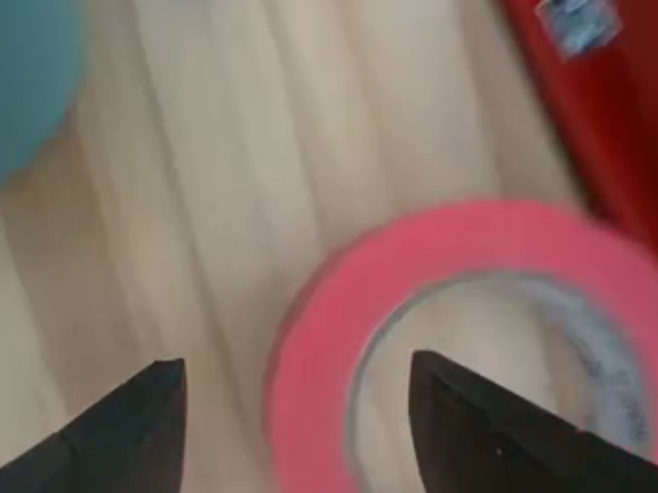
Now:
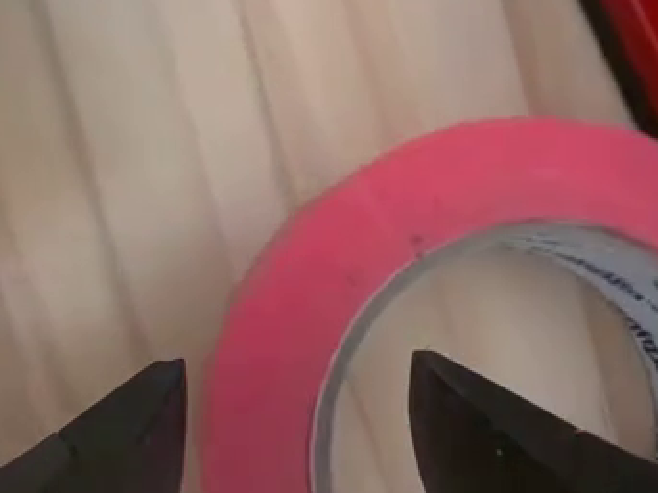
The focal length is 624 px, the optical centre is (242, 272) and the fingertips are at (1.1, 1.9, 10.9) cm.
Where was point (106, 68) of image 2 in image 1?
[201, 154]
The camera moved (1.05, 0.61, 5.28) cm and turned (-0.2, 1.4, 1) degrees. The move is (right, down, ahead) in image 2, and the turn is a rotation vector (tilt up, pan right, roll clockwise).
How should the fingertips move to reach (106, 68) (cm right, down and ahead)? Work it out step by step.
Same point in image 1: (201, 154)
Lens distortion: small
Without the rotation = (201, 154) rotated by (0.2, -1.4, -1) degrees = (184, 152)
Disparity in y = 152 - 68 = 84 px
Pixels from centre = 152 - 272 = -120 px
Depth = (focal length * move down - pixels from centre * move ahead) / disparity = (624 * 0.61 - (-120) * 5.28) / 84 = (380.64 - (-633.6)) / 84 = 1014.24 / 84 = 12.1 cm
Right of the camera = (x - centre x) * depth / focal length = (106 - 242) * 12.1 / 624 = -2.6 cm
Down from the camera = (y - centre y) * depth / focal length = (68 - 272) * 12.1 / 624 = -4.0 cm
Offset = (right, down, depth) - fingertips = (-2.6, -4.0, 12.1) - (1.1, 1.9, 10.9) = (-3.7, -5.9, 1.2) cm
Between the fingers? no
